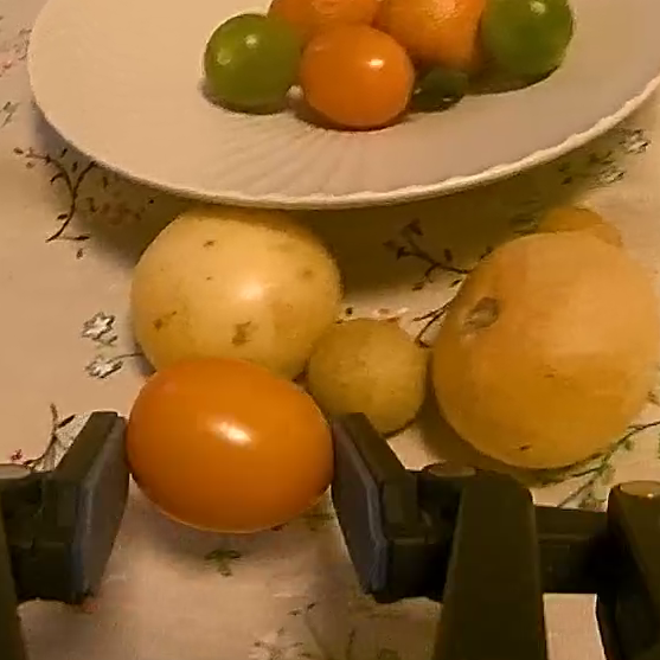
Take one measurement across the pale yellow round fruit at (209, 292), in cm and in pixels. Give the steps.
True span: about 5.0 cm
Edges: (131, 287), (341, 302)
Span in pixels = sqrt((341 - 131)^2 + (302 - 287)^2) = 211 px
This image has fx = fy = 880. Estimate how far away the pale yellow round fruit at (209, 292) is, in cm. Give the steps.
Distance from the camera = focal length * true span / span in pixels = 880 * 5.0 / 211 = 20.9 cm
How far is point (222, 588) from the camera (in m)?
0.18
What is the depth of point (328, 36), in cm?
26.0
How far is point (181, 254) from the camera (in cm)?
20.7
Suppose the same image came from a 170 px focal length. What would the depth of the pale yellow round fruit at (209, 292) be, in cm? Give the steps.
Distance from the camera = focal length * true span / span in pixels = 170 * 5.0 / 211 = 4.0 cm
